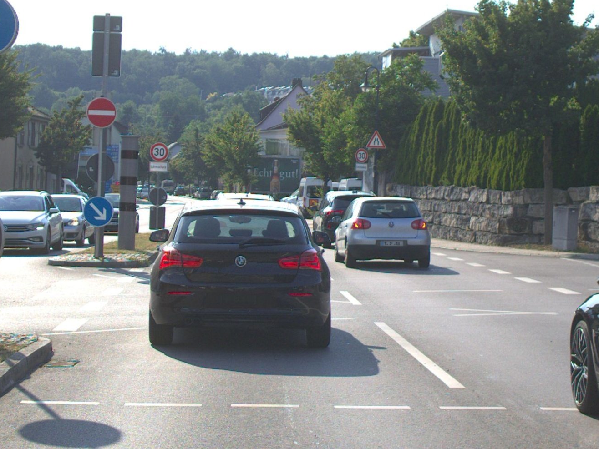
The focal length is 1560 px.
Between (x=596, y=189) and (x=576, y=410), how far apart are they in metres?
35.4

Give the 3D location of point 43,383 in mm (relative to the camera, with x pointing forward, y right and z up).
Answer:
(11999, -1970, -1217)

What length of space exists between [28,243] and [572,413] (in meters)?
25.8

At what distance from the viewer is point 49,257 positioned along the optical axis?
106 ft

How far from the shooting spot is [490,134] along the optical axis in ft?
175

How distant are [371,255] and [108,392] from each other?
2030 centimetres

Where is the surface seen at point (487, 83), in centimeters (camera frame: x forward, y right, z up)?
(4422, 531, 396)

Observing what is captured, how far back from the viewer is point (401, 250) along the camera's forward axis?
103 feet

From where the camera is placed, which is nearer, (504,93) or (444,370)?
(444,370)

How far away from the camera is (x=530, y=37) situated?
4337 cm

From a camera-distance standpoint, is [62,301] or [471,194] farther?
[471,194]

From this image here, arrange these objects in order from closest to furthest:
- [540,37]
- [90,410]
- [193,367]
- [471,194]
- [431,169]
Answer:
[90,410] < [193,367] < [540,37] < [471,194] < [431,169]

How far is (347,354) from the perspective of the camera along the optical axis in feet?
47.5

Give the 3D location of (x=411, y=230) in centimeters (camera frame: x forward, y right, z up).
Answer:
(3132, 224, -12)

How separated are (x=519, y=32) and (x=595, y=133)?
507 centimetres

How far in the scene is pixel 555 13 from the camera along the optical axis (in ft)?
145

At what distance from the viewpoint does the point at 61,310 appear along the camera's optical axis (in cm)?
1911

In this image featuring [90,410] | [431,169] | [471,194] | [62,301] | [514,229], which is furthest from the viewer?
[431,169]

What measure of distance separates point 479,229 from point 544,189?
473 cm

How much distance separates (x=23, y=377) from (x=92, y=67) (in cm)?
1987

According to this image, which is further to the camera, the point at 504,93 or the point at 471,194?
the point at 471,194

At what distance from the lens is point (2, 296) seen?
21.8 metres

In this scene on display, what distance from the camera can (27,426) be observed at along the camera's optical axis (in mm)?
9745
